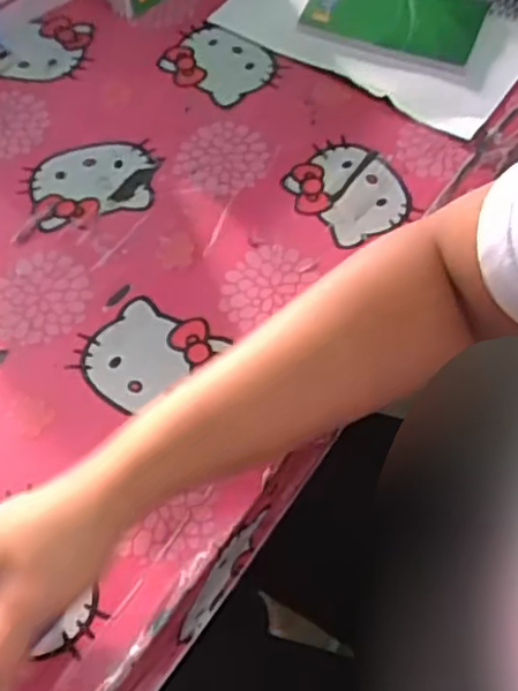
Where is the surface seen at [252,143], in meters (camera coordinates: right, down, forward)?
(-0.006, -0.142, 0.540)

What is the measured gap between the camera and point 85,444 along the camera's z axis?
1.376 feet

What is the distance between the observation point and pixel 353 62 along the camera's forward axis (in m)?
0.58

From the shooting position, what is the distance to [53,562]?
0.30 m

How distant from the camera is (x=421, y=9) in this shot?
0.61 meters

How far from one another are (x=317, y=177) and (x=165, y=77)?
145mm

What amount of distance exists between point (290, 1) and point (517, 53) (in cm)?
18.0

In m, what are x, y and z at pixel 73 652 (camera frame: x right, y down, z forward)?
(-0.090, 0.149, 0.363)

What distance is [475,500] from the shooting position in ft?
1.74

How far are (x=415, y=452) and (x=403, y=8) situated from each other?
1.151ft

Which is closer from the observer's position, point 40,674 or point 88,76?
point 40,674

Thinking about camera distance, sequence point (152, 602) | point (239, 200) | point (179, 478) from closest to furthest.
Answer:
1. point (179, 478)
2. point (152, 602)
3. point (239, 200)

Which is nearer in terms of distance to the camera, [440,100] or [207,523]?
[207,523]

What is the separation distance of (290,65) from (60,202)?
0.689 feet

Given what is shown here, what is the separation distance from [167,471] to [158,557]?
7.5cm

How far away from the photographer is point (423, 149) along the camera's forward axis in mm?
539

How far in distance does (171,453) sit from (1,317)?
0.588ft

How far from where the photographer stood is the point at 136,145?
1.737 ft

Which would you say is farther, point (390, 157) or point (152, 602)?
point (390, 157)

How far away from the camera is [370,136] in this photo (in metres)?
0.54

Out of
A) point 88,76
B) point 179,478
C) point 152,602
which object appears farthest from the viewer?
point 88,76

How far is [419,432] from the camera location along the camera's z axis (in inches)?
20.64

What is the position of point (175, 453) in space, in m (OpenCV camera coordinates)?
(-0.038, 0.049, 0.339)
